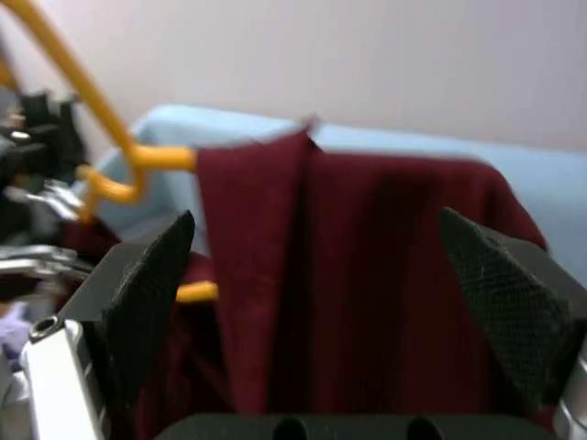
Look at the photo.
Input: Quick one: depth of the surface at 320,115?
Output: Approx. 0.835 m.
Input: How much distance separates the camera from the surface at 516,183?
Output: Approx. 0.469 m.
Input: need distance the surface at 516,183 to the surface at 320,115
Output: Approx. 0.490 m.
